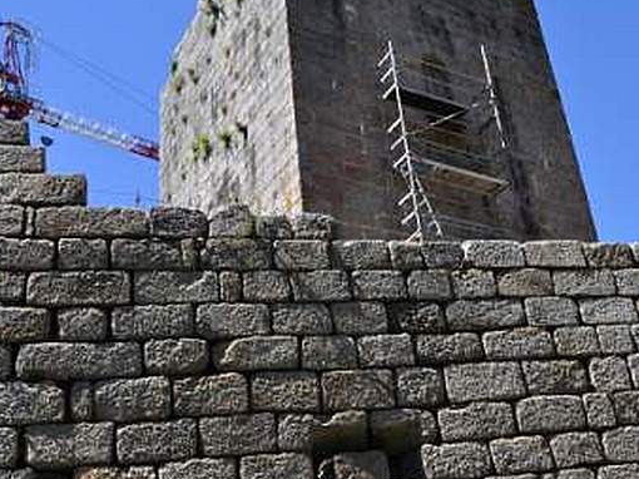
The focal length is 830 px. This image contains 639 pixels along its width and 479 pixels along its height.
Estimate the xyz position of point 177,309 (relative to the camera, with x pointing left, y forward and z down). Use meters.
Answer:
(0.78, 4.61, 0.38)

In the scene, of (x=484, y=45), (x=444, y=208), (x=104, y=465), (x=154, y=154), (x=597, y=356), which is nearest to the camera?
(x=104, y=465)

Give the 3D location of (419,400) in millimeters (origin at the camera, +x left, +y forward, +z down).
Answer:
(-565, 4719, 912)

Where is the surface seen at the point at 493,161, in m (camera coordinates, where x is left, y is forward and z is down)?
(-2.32, 11.09, -1.05)

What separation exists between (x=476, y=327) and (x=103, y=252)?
2236 mm

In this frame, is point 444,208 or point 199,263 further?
point 444,208

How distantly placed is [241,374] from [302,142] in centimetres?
515

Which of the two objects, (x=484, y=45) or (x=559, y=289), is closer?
(x=559, y=289)

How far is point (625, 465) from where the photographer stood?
4817 millimetres

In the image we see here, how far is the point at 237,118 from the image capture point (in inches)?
429

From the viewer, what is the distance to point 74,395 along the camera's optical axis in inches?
168

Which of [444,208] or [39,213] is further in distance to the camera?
[444,208]

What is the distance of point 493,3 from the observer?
12.8 meters

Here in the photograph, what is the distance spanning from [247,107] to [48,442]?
280 inches

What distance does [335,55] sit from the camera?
10315 mm

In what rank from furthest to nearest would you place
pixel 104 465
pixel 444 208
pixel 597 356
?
pixel 444 208
pixel 597 356
pixel 104 465

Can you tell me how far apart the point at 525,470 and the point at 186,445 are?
6.20 feet

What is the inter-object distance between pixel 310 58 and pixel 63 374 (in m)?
6.52

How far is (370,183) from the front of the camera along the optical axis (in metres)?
9.62

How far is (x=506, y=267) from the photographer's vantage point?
5.31 metres

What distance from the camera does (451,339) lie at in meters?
4.96

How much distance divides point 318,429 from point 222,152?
7.18 metres

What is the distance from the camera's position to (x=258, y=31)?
35.3ft
